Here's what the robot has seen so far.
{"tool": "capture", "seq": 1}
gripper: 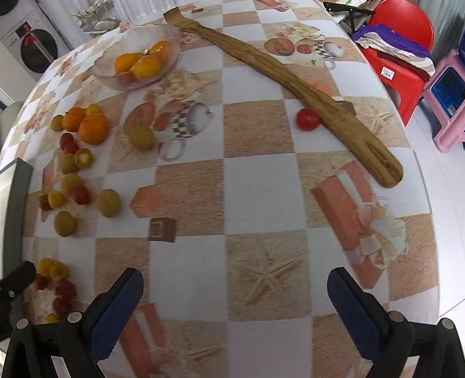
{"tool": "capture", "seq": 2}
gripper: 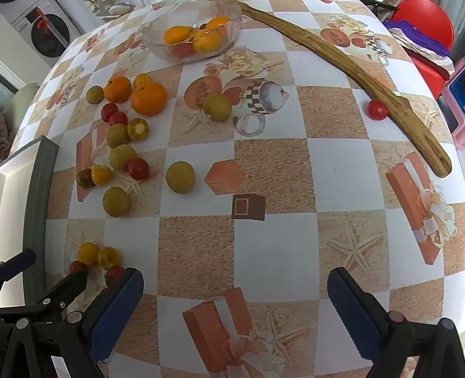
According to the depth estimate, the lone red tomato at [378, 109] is 16 centimeters from the camera.
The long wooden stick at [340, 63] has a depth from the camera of 19 centimeters.
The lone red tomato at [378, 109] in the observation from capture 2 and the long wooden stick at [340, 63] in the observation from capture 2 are 7 centimeters apart.
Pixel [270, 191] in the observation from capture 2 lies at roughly 17 centimeters from the camera.
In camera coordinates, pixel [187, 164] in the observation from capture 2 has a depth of 17 centimeters.
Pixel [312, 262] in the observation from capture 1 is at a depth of 15 centimeters.
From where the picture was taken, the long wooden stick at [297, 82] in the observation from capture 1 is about 20 centimeters away.
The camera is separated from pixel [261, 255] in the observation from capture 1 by 15 centimeters.
